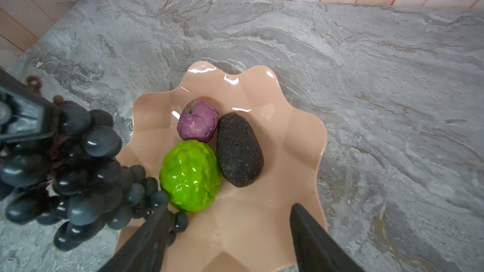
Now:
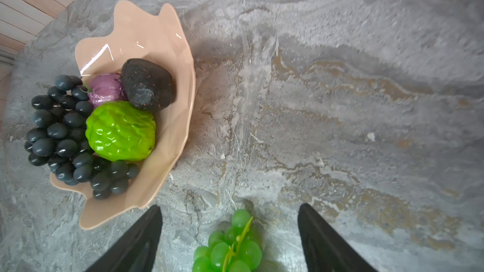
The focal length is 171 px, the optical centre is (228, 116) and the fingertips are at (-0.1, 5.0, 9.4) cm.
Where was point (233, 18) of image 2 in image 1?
[343, 145]
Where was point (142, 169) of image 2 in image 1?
[190, 224]
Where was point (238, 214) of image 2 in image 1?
out of view
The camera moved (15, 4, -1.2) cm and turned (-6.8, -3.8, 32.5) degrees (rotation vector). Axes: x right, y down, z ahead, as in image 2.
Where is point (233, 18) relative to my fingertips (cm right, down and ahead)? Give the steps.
In image 1: (343, 145)
Lens distortion: small
Without the rotation = (343, 145) rotated by (6.8, 3.8, -32.5) degrees = (353, 53)
Parallax in x = 353 − 233 = 120 px
Pixels from centre = 353 − 228 = 125 px
Depth = (focal length × move right − pixels from centre × move ahead) ÷ parallax = (171 × 15 − 125 × (-1.2)) ÷ 120 = (2565 − (-150)) ÷ 120 = 2715 ÷ 120 = 22.6 cm
Right of the camera ≈ 0.6 cm
Down from the camera ≈ -12.1 cm
Offset = (right, down, depth) − fingertips = (0.6, -12.1, 22.6) − (-0.1, 5.0, 9.4) = (0.7, -17.1, 13.2) cm
Between the fingers? no
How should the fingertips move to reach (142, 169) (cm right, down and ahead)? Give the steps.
In image 1: (190, 224)
Lens distortion: small
Without the rotation = (190, 224) rotated by (6.8, 3.8, -32.5) degrees = (257, 198)
Parallax in x = 257 − 142 = 115 px
Pixels from centre = 257 − 228 = 29 px
Depth = (focal length × move right − pixels from centre × move ahead) ÷ parallax = (171 × 15 − 29 × (-1.2)) ÷ 115 = (2565 − (-34.8)) ÷ 115 = 2599.8 ÷ 115 = 22.6 cm
Right of the camera ≈ -11.4 cm
Down from the camera ≈ 6.5 cm
Offset = (right, down, depth) − fingertips = (-11.4, 6.5, 22.6) − (-0.1, 5.0, 9.4) = (-11.3, 1.5, 13.2) cm
Between the fingers? no
